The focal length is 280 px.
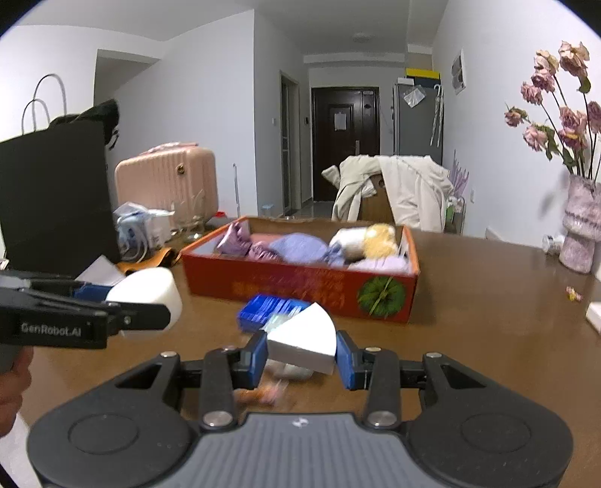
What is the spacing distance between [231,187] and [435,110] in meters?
2.414

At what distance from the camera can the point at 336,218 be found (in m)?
1.247

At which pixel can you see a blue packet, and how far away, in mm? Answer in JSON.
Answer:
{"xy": [269, 308], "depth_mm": 325}

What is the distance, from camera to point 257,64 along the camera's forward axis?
2.375m

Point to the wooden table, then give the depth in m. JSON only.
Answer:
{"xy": [488, 300], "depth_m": 0.366}

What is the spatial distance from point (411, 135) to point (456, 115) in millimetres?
744

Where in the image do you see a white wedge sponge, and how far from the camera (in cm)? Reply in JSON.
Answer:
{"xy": [306, 344], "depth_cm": 14.1}

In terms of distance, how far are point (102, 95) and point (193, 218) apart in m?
4.252

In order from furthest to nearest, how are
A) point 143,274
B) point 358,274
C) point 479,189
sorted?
1. point 479,189
2. point 358,274
3. point 143,274

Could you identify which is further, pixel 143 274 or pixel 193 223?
pixel 193 223

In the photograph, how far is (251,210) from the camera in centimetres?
298.2

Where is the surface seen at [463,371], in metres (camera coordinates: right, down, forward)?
(0.050, 0.031, 0.073)

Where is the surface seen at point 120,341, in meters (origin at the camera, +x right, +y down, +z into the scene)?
(-0.232, 0.090, 0.295)

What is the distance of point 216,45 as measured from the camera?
7.354 ft

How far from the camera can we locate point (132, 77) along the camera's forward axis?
8.438 ft

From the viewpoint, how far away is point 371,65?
360.4cm

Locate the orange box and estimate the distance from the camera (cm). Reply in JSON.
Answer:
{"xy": [301, 282], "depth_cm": 34.0}

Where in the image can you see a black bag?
(56,195)

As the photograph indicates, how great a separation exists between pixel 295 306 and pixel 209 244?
0.209 metres

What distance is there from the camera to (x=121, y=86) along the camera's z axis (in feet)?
8.692

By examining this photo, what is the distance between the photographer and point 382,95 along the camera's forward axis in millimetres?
3837

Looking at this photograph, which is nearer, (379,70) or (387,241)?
(387,241)
